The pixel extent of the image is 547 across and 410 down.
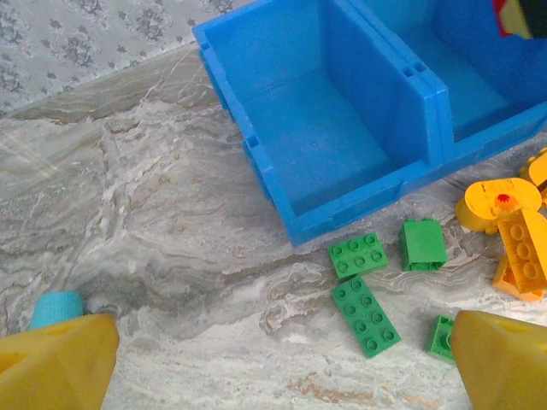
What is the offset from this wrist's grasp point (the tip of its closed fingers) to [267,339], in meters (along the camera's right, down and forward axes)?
(-0.010, 0.089, 0.217)

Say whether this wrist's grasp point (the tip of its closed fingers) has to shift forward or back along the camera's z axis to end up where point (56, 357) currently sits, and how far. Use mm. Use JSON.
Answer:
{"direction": "back", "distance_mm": 22}

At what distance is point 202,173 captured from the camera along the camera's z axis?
40.4 centimetres

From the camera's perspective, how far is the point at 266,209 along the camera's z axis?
36.9 centimetres

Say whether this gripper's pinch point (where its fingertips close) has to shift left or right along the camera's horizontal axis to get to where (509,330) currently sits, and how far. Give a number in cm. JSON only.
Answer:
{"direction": "right", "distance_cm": 5.2}

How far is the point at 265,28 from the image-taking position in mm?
369

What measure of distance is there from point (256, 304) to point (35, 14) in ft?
1.57

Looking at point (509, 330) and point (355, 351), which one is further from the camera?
point (355, 351)

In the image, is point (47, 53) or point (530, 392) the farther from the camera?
point (47, 53)

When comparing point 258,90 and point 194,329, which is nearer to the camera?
point 194,329

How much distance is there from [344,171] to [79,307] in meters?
0.31

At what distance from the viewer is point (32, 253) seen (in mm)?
393

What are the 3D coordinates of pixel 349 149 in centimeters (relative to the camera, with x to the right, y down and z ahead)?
(8.2, -6.4, 38.1)

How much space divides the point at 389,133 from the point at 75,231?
1.230 feet

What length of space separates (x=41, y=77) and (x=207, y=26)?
33.6 centimetres

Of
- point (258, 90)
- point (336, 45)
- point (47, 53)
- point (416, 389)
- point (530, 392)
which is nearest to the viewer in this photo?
point (530, 392)

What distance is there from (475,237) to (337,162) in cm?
15.7

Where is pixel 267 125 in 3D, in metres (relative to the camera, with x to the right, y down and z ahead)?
(-0.013, -0.098, 0.414)

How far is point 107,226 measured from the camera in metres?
0.39

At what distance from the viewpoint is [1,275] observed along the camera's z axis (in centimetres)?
38.7

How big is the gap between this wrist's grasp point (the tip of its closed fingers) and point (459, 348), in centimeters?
4.8

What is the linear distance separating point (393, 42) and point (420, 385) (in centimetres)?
29.4

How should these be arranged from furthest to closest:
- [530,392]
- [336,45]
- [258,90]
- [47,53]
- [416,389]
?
[47,53], [258,90], [336,45], [416,389], [530,392]

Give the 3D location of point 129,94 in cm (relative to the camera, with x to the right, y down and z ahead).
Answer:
(-21.7, -16.3, 48.8)

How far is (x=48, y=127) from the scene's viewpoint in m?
0.49

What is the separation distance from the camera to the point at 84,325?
8.1 centimetres

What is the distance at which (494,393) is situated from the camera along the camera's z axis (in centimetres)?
7.6
